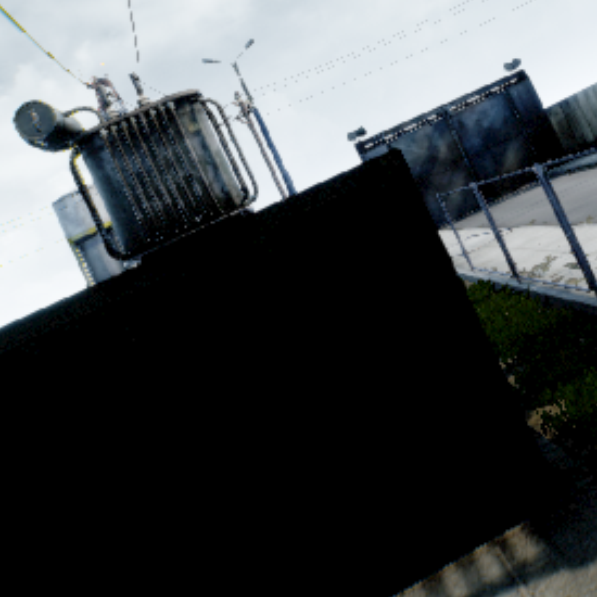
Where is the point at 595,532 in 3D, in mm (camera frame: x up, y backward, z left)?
(-1563, -4902, -2059)

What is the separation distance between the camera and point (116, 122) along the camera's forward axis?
48.1ft

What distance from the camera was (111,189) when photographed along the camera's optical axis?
1489 cm

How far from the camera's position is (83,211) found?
5296cm

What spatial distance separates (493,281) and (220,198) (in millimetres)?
6124

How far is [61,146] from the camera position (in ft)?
51.1

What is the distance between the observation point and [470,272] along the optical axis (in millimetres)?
17669

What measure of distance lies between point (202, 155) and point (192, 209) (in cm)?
129

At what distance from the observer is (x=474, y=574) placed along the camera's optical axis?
207 inches

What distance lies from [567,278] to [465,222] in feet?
74.6

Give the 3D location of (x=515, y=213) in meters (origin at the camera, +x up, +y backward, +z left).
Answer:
(3.56, -27.36, -8.89)

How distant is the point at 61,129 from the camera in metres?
14.8

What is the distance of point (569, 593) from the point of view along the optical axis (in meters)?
4.50

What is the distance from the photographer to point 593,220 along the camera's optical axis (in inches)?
684

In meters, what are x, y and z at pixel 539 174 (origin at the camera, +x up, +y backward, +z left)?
(1.81, -9.52, -3.48)

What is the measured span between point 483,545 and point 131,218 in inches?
438
